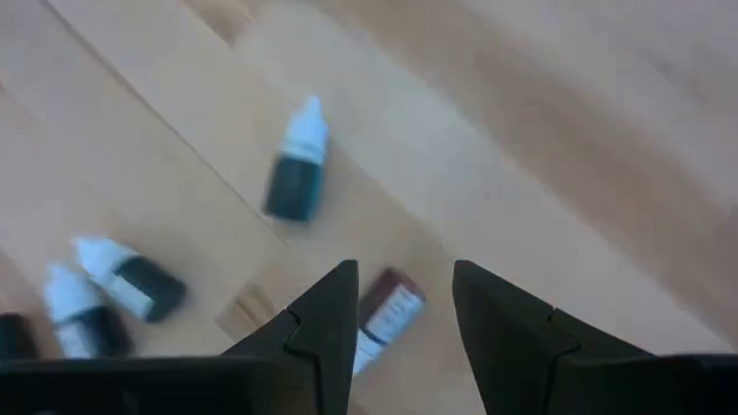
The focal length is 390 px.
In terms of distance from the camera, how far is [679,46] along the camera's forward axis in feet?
0.488

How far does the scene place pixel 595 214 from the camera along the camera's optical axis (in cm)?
14.7

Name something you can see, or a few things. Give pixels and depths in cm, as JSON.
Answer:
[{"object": "red label", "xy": [386, 310], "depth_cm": 13.4}]

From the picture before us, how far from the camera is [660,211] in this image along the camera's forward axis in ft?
0.472

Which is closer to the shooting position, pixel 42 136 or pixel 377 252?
pixel 377 252

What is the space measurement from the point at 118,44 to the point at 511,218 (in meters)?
0.192

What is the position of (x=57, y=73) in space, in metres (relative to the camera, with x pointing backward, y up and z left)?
(-0.180, 0.063, 0.147)

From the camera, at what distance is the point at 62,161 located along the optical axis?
17.5 centimetres

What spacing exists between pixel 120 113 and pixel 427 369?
0.173 metres

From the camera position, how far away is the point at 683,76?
0.147 metres

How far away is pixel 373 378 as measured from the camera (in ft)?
0.494

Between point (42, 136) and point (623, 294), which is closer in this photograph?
point (623, 294)

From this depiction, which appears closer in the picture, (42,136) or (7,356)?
(7,356)

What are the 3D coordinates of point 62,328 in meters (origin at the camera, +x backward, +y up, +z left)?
(-0.148, -0.047, 0.119)

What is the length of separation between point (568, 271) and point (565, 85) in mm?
73

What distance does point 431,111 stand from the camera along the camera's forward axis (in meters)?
0.158

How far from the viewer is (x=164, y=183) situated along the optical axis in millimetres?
169

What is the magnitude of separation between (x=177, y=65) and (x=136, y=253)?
85mm
